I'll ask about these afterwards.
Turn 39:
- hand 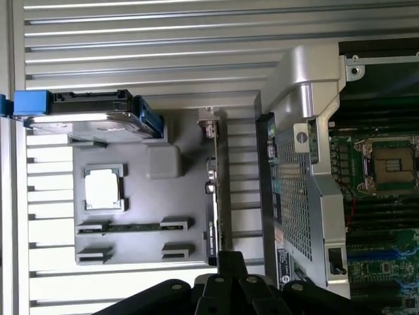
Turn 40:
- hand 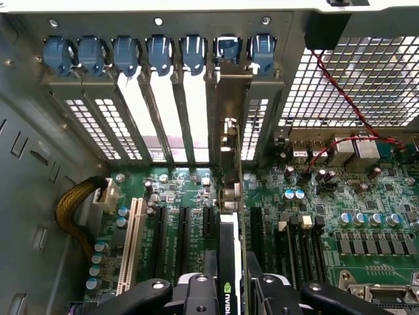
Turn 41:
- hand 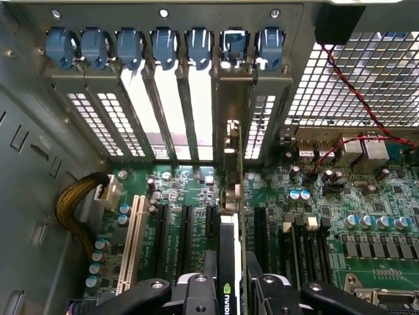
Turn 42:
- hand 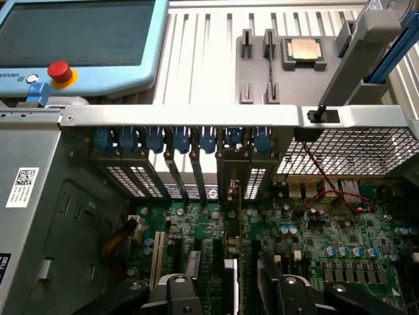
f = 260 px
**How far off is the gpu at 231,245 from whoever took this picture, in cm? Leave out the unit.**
22.0

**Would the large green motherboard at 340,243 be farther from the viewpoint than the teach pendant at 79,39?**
no

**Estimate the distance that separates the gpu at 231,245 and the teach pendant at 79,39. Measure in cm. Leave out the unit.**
39.7

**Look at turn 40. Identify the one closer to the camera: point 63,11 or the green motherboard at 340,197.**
point 63,11

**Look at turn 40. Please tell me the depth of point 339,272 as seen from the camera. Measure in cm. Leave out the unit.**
20.1

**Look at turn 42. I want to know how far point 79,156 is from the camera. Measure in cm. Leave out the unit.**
19.4

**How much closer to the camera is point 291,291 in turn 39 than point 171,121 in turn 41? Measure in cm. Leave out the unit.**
9.4

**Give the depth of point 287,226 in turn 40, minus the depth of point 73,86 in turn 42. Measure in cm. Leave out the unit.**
-15.5

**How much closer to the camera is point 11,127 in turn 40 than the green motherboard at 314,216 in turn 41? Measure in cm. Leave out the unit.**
7.9

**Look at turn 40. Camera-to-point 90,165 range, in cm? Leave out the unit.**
22.4

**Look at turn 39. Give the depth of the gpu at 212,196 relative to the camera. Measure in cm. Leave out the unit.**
28.2

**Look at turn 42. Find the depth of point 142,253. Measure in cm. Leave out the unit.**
27.6

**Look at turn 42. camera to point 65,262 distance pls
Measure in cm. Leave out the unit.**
18.0

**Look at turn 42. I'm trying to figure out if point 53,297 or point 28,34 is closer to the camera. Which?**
point 53,297

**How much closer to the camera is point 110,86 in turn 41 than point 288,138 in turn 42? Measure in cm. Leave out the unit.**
3.9

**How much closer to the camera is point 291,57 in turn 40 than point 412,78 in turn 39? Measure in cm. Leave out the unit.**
10.8

